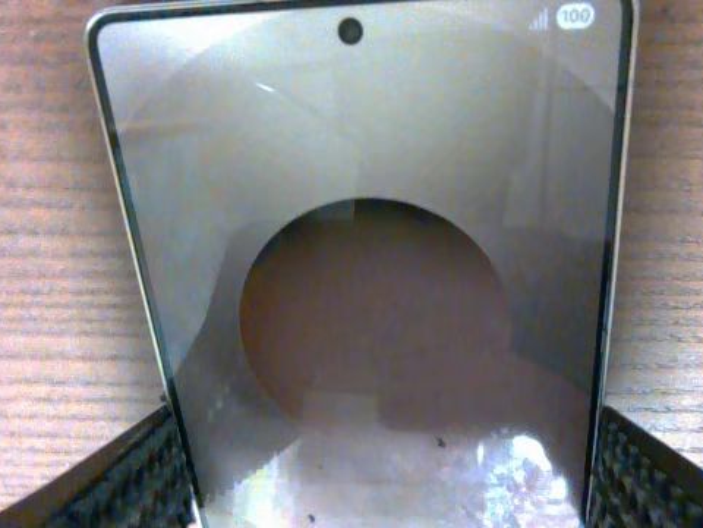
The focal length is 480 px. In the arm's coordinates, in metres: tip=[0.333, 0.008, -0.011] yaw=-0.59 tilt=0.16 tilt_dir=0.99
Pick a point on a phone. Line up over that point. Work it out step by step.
Phone: pixel (366, 294)
Spot straight below the gripper: (395, 433)
Gap right in the picture ~ -0.005 m
Gap up in the picture ~ 0.030 m
Picture right, in the arm's axes = (cos(yaw), sin(yaw)) = (cos(-0.59), sin(-0.59)) = (0.831, -0.556)
Picture up, in the arm's axes = (-sin(yaw), cos(yaw)) = (0.556, 0.831)
Move = gap right * picture right + gap up * picture up = -0.005 * (0.831, -0.556) + 0.030 * (0.556, 0.831) = (0.013, 0.028) m
New position = tip + move = (0.333, 0.008) + (0.013, 0.028) = (0.346, 0.036) m
Distance to move = sqrt(0.013**2 + 0.028**2) = 0.031 m
Already lined up (within 0.02 m)? 0.031 >= 0.02, so no
